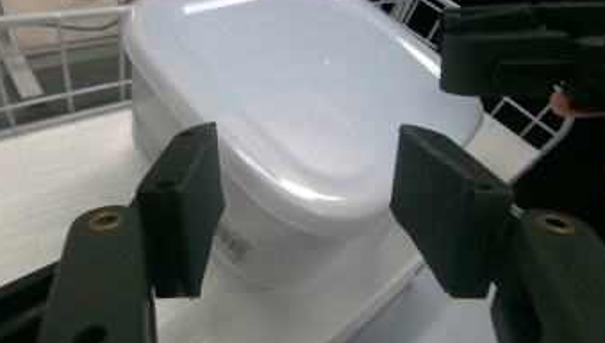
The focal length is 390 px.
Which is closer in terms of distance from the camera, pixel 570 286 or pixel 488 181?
pixel 570 286

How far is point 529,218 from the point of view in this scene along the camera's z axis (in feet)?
0.245

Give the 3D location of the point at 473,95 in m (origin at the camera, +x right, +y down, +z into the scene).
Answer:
(0.066, -0.029, 0.153)

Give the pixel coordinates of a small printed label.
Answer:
[231, 243]

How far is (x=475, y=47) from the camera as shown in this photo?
0.142 meters

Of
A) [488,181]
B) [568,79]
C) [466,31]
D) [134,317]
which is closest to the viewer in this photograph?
[134,317]

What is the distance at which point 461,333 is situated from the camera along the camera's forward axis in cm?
39.8

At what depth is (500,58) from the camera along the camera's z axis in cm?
14.2

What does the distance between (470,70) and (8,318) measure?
15.4cm

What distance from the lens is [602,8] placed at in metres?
0.175

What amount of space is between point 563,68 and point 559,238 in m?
0.092

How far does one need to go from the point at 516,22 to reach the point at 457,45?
0.065m

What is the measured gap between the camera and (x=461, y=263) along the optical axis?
8.3 cm

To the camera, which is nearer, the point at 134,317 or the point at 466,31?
the point at 134,317

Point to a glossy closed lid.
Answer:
(288, 65)

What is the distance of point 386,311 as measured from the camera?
0.389 m

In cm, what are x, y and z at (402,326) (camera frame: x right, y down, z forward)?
(9.7, 15.0, 38.5)

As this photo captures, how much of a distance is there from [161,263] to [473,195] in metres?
0.066

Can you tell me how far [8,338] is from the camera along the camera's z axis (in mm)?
63
